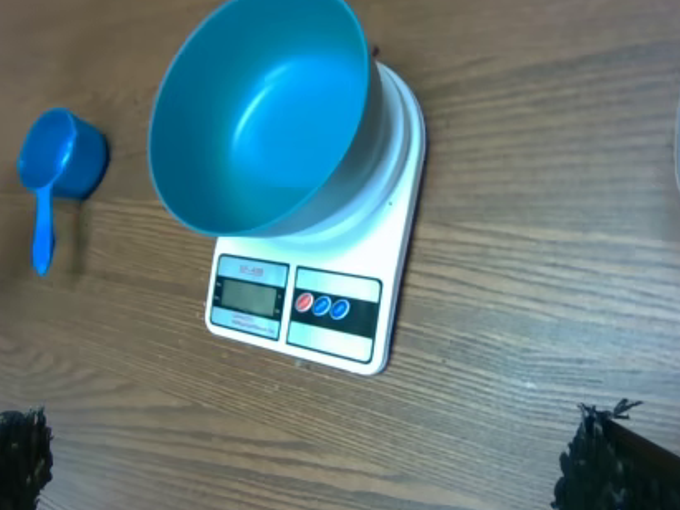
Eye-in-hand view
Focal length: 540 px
fingertip distance (the white scale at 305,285): 281 mm
TCP lateral offset to the glossy blue bowl at 263,128: Left by 39 mm
forward gripper travel left to the glossy blue bowl at 263,128: 326 mm
